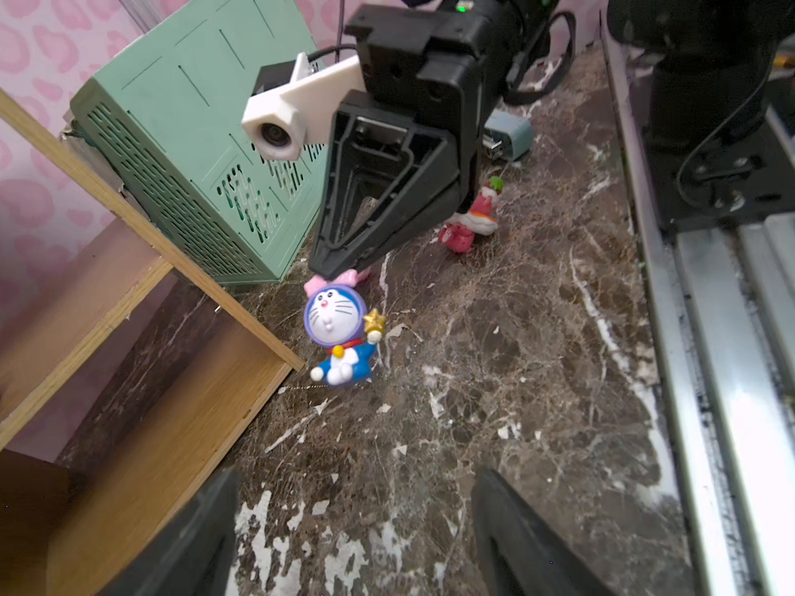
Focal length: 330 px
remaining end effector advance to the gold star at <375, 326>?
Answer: About 6.4 centimetres
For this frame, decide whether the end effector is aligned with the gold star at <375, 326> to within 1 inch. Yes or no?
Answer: Yes
